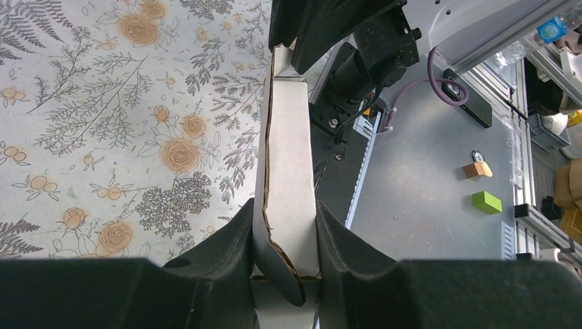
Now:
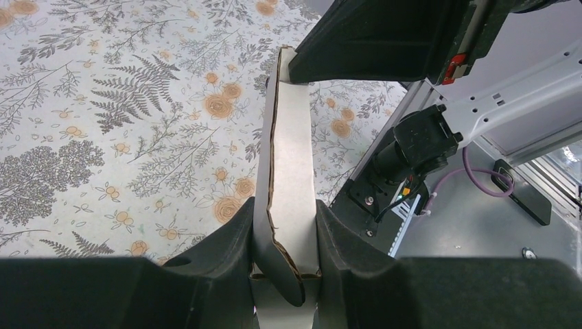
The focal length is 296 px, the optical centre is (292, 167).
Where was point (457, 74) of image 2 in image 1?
moved
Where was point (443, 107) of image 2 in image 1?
[403, 2]
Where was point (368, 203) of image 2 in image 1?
[333, 125]
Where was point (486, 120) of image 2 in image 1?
[448, 12]
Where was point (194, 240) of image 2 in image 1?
[145, 195]
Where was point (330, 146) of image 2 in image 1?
hidden
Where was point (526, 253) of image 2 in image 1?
[475, 155]
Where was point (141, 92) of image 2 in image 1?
[20, 14]
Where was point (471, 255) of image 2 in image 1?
[432, 164]
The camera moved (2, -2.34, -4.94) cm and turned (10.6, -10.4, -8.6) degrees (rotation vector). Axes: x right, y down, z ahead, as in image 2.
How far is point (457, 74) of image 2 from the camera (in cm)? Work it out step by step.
Same point in image 1: it moved, so can't triangulate
Estimated depth ≈ 16.4 cm
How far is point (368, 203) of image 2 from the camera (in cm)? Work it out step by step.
Same point in image 1: (333, 125)
Lens distortion: small
Corrected for the turn = (333, 125) rotated by (-10.6, 10.4, 8.6) degrees = (391, 190)
Parallax in x = 391 - 368 = 23 px
Pixels from centre = 391 - 292 = 99 px
Depth = (focal length × move right - pixels from centre × move ahead) / parallax = (296 × 2 - 99 × (-4.94)) / 23 = (592 - (-489.06)) / 23 = 1081.06 / 23 = 47.0 cm
